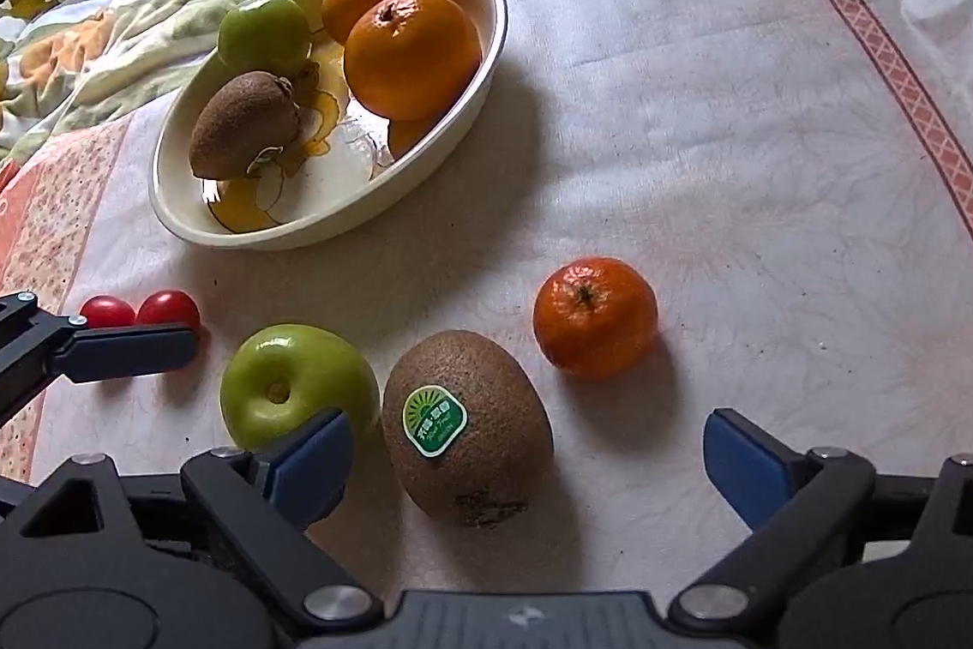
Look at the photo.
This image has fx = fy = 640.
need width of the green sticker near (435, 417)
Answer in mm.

18 millimeters

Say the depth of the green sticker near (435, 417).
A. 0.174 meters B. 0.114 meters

A

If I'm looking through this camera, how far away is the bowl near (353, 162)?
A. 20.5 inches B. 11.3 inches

B

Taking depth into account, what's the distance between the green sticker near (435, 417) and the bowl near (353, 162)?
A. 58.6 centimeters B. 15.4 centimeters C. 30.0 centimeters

B

